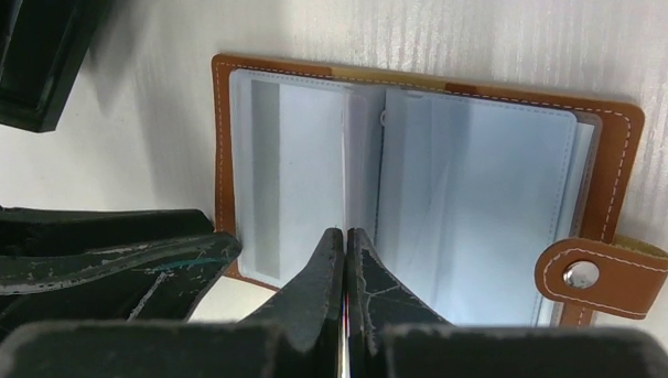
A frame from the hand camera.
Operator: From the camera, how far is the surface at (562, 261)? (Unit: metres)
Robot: 0.143 metres
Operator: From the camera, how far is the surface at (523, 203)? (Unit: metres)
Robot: 0.157 metres
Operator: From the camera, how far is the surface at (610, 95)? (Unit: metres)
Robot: 0.138 metres
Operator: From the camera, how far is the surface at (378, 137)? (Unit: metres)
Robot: 0.175 metres
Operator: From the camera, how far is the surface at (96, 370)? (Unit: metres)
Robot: 0.032 metres
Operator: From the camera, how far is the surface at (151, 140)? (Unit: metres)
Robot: 0.236 metres
